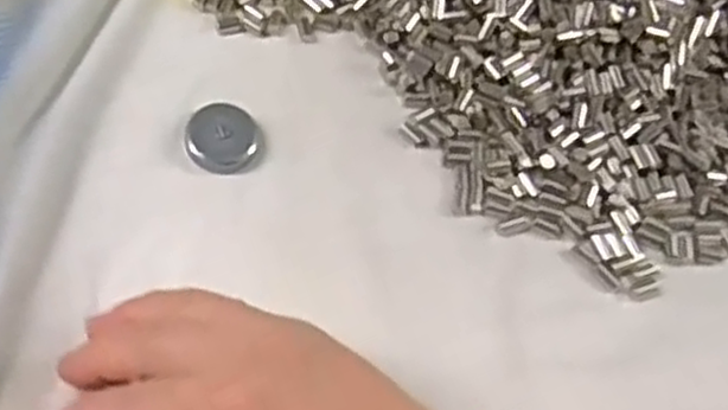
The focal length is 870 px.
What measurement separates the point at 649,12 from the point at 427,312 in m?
0.172

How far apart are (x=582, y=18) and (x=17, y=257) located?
0.847ft

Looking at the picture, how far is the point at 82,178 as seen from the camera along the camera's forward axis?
33.6 cm

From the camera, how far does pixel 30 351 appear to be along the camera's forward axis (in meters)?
0.300

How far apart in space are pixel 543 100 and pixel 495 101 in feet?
0.067

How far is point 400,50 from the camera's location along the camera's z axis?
388 millimetres

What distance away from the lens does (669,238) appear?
37.7 centimetres

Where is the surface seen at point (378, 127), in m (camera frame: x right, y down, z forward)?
(0.005, -0.033, 0.377)

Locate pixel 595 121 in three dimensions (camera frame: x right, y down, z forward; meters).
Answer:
(0.095, -0.035, 0.387)

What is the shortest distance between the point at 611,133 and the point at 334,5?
13.0cm

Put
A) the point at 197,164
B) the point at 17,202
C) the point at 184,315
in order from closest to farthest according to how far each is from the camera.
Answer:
the point at 184,315
the point at 17,202
the point at 197,164

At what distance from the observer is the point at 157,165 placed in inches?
13.71

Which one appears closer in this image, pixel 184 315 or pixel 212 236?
pixel 184 315

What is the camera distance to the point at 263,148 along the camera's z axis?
360mm

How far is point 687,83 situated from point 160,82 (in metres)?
0.225

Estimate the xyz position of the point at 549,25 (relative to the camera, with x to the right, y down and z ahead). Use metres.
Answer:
(0.077, -0.077, 0.391)

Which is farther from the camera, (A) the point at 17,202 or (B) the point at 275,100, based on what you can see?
(B) the point at 275,100

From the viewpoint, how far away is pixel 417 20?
39.1 centimetres

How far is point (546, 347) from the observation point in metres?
0.342

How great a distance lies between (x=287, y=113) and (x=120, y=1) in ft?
0.293

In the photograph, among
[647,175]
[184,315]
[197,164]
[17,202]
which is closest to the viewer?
[184,315]

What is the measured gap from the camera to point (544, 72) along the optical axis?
0.389 meters
